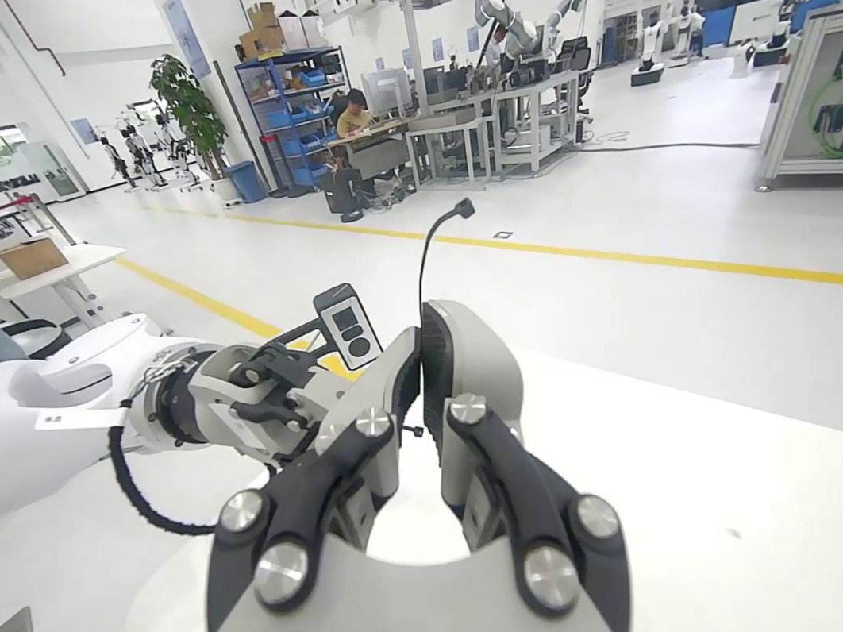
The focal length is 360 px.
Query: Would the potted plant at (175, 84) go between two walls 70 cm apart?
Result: Yep.
